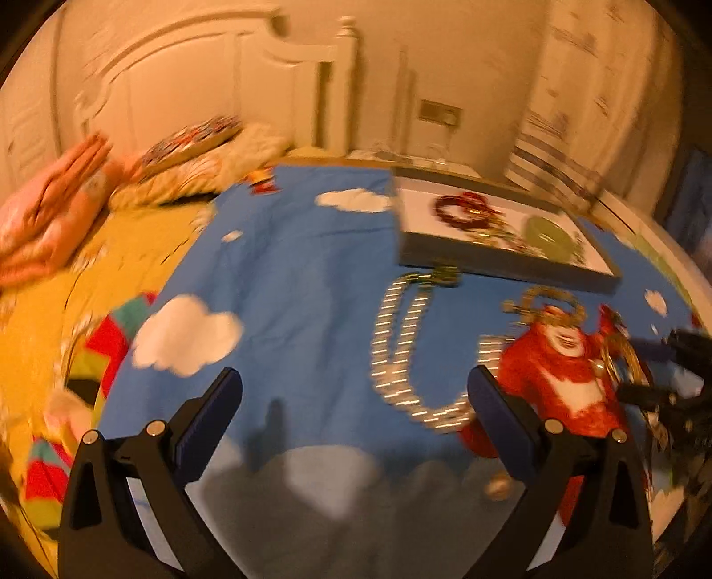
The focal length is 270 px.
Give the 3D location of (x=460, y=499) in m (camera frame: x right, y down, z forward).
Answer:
(0.053, 0.104, 0.101)

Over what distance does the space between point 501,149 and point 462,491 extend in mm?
1253

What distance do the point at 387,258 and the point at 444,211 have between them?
0.420ft

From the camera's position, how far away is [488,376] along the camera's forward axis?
3.81 inches

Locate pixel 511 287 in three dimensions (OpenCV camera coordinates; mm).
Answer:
(143, -5, 221)

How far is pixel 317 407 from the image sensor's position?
5.37 inches

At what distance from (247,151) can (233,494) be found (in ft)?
2.812

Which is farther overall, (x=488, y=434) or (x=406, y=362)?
(x=406, y=362)

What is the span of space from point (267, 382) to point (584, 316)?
11.26 inches

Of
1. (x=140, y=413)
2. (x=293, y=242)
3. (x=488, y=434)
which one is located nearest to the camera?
(x=488, y=434)

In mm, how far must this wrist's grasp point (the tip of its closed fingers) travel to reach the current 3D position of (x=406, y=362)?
43

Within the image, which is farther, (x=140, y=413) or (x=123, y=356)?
(x=123, y=356)

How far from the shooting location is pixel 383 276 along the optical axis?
0.711 ft

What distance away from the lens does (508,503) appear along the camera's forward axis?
97 millimetres

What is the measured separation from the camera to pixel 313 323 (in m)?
0.177

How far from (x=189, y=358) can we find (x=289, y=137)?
3.397 ft

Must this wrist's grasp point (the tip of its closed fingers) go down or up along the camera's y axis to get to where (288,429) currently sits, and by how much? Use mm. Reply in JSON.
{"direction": "down", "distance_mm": 35}

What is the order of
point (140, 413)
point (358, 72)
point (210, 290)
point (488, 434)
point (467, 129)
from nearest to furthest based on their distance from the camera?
point (488, 434)
point (140, 413)
point (210, 290)
point (358, 72)
point (467, 129)

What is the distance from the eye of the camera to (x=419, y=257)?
220 mm

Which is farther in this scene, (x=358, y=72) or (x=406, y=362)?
(x=358, y=72)

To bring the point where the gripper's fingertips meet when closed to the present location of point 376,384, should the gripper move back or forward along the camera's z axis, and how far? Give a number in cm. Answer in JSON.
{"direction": "forward", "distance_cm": 1.9}

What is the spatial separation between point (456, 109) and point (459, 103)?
34mm

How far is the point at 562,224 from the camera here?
334 mm

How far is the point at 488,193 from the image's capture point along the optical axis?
0.338 m

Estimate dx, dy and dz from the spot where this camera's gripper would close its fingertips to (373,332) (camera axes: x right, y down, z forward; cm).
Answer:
(1.2, -0.9, 4.5)

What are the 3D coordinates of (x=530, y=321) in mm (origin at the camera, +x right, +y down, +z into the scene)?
(145, 23, 192)

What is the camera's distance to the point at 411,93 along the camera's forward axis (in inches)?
33.00
